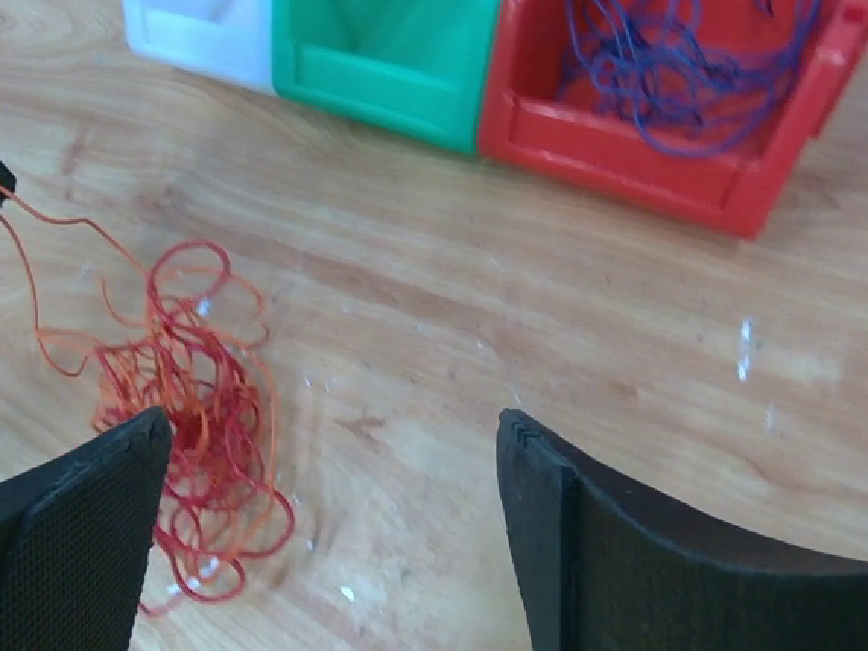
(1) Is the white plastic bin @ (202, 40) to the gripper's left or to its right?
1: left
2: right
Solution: 1
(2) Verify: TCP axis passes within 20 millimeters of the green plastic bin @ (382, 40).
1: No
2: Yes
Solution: 1
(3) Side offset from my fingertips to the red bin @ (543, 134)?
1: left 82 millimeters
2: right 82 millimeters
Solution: 2
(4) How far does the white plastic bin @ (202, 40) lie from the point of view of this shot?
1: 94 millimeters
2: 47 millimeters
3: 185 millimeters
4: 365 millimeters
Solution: 4
